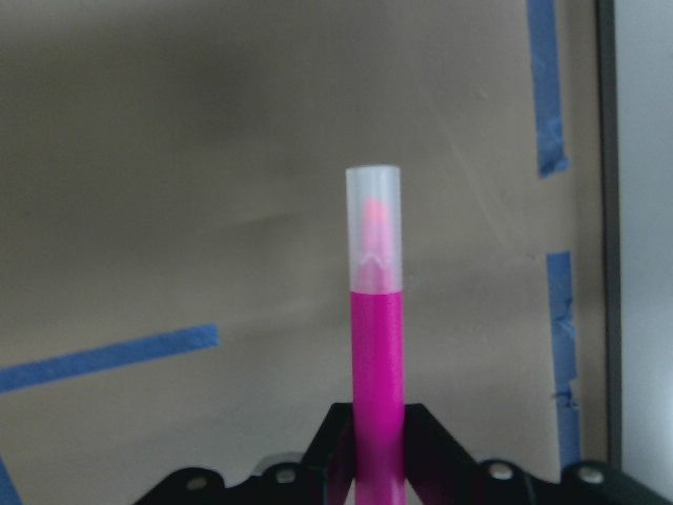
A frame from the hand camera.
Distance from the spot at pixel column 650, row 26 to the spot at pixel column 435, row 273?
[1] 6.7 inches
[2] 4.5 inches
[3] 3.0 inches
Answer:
2
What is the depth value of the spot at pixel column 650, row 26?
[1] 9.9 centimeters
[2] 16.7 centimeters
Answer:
2
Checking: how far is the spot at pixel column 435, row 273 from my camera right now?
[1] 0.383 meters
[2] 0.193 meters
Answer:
2
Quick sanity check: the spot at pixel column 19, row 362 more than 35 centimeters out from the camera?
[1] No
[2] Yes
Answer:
1
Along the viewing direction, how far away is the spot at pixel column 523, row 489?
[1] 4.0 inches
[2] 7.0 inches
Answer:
1
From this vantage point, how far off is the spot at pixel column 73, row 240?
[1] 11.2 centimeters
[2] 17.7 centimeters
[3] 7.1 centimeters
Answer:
2
